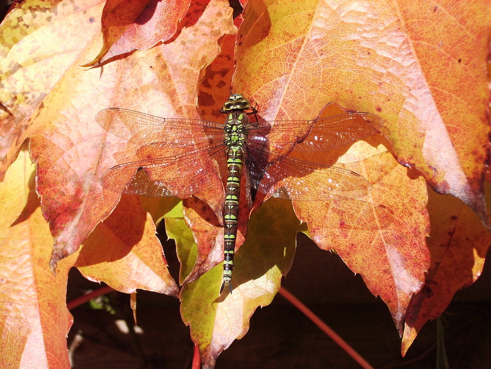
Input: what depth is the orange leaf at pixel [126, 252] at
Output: Depth: 18.9 centimeters.
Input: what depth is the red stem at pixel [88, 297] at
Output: Depth: 24.6 centimeters.
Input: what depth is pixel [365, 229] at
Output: Depth: 17.5 centimeters.
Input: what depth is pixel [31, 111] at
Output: Depth: 17.4 centimeters.
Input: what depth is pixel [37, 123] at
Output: Depth: 17.2 centimeters.
